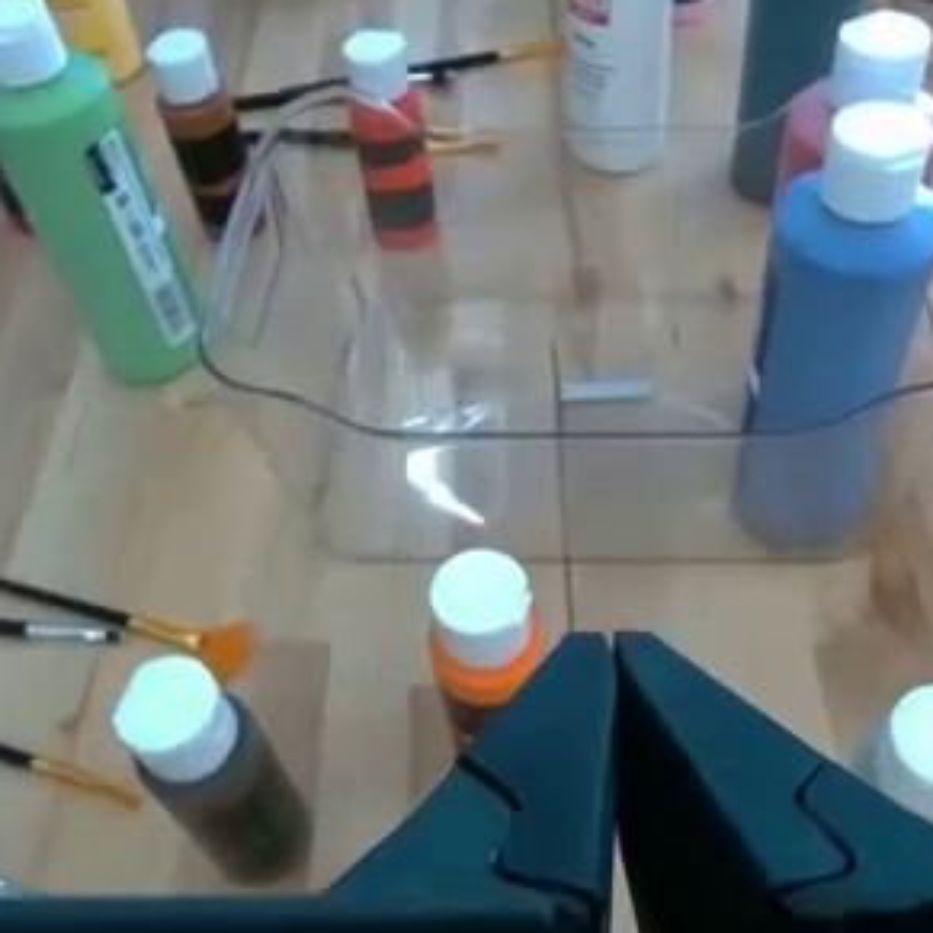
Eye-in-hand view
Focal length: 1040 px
Q: Which half of the frame is the better place to drop a tool that must not touch the white cap at (174, 713), left or right?
A: right
Q: If a robot sorting these two by position mixed up its rule and ordered them right-to-left instead of left-to-right, which comes first, the white cap at (174, 713) or the blue bottle at (860, 226)?
A: the blue bottle
Q: Laying a cloth over one half of the frame, right or left, which half leaves the blue bottle at (860, 226) covered?
A: right
